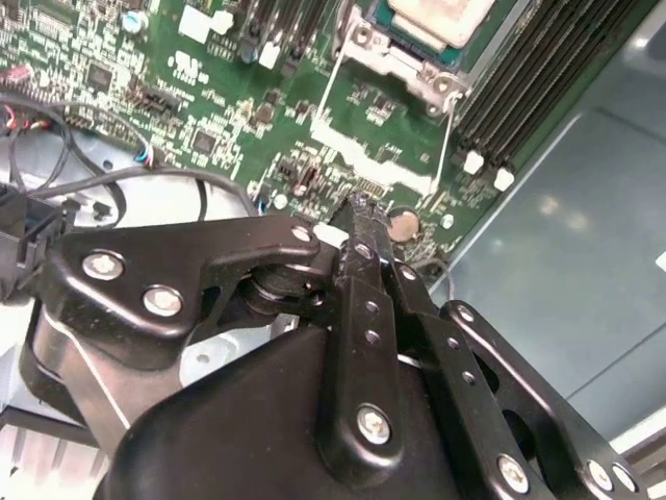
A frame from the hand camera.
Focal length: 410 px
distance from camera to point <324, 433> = 6 cm
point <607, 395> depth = 14 cm
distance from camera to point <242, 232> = 10 cm
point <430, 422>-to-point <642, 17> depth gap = 11 cm
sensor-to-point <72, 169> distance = 23 cm
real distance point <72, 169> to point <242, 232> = 18 cm
